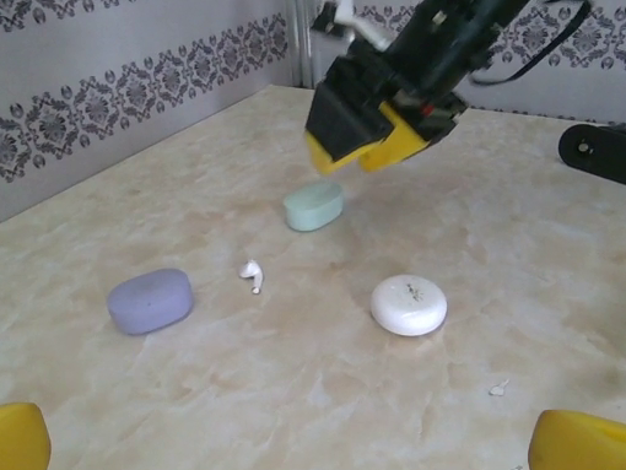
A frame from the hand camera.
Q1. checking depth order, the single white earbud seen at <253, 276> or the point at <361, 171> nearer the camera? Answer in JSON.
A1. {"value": "single white earbud seen at <253, 276>"}

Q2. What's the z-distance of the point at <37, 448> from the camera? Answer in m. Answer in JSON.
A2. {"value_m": 0.089}

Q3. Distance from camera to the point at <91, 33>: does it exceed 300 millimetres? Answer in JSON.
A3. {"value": true}

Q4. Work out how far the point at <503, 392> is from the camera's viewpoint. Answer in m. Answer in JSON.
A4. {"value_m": 0.278}

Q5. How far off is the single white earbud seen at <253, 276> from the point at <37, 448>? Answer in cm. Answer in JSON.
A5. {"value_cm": 29.3}

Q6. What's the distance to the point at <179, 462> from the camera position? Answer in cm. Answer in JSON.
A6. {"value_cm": 25.1}

